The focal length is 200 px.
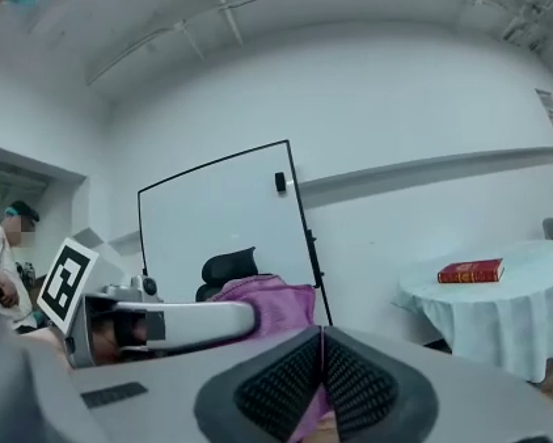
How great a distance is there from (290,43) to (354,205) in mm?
1573

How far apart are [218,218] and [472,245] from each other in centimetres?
184.7

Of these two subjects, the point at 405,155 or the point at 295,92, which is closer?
the point at 405,155

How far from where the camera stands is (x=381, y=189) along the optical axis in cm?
127.9

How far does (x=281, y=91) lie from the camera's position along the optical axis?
1.403 m

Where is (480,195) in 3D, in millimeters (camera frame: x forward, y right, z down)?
(1052, 1603, -223)

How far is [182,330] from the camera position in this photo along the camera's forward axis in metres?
0.122

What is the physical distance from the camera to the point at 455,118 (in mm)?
1028

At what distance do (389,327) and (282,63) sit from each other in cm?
226.9

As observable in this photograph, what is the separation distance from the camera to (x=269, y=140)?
4.488ft

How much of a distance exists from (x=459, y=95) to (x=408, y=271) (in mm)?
1554

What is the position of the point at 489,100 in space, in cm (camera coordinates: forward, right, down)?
(93.9, 178.3, -112.6)

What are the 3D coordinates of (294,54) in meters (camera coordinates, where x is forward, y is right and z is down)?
(1.430, 0.078, -1.442)

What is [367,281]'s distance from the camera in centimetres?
124.2

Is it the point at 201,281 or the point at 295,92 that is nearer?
the point at 201,281

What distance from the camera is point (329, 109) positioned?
128.6 cm

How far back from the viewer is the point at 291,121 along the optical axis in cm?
134.6

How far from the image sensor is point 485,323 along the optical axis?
1.212 ft

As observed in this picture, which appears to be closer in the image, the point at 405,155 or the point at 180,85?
the point at 405,155

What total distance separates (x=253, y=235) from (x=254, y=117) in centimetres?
90.3

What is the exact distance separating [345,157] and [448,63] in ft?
4.835
